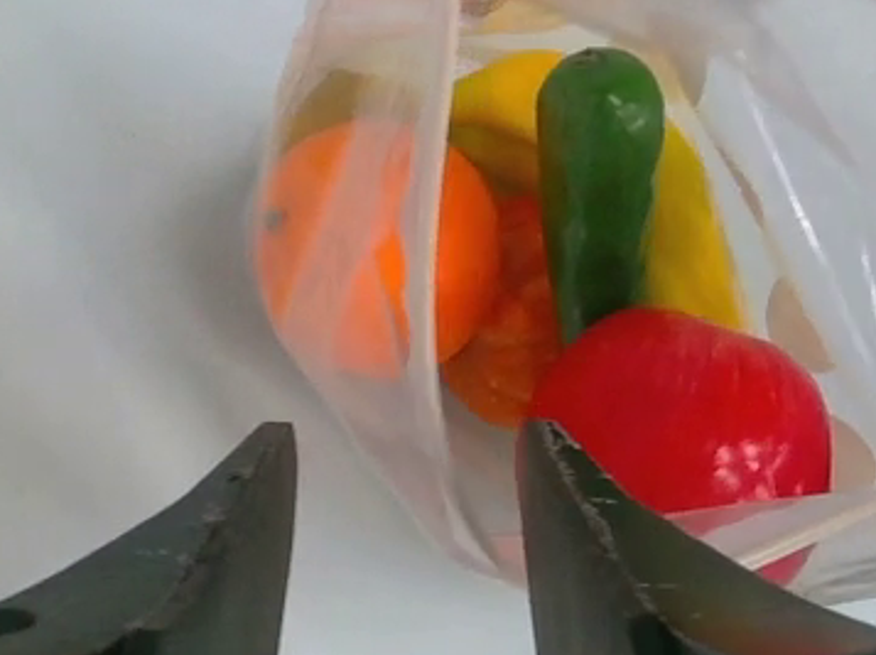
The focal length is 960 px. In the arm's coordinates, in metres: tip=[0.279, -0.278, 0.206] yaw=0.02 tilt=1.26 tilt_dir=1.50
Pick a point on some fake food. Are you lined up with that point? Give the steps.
Fake food: at (680, 410)
Going straight down, the gripper lands at: (248, 584)
Error right in the image: about 0.082 m
Error up in the image: about 0.026 m
Image right, in the arm's axes = (cos(yaw), sin(yaw)) = (cos(0.02), sin(0.02)) = (1.000, 0.020)
Image up, in the arm's axes = (-sin(yaw), cos(yaw)) = (-0.020, 1.000)
Move = error right * image right + error up * image up = 0.082 * (1.000, 0.020) + 0.026 * (-0.020, 1.000) = (0.081, 0.028) m
Goal = tip + move = (0.279, -0.278) + (0.081, 0.028) = (0.360, -0.250) m
Distance to move = sqrt(0.081^2 + 0.028^2) = 0.086 m
Lined up (within 0.02 m)? 0.086 >= 0.02, so no
